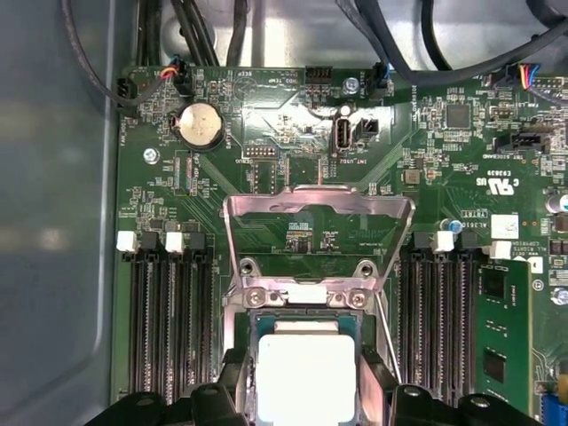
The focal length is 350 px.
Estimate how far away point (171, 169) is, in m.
0.17
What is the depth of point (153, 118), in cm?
16.7
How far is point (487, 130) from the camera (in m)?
0.17
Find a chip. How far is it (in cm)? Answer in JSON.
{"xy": [458, 114], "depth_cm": 16.8}
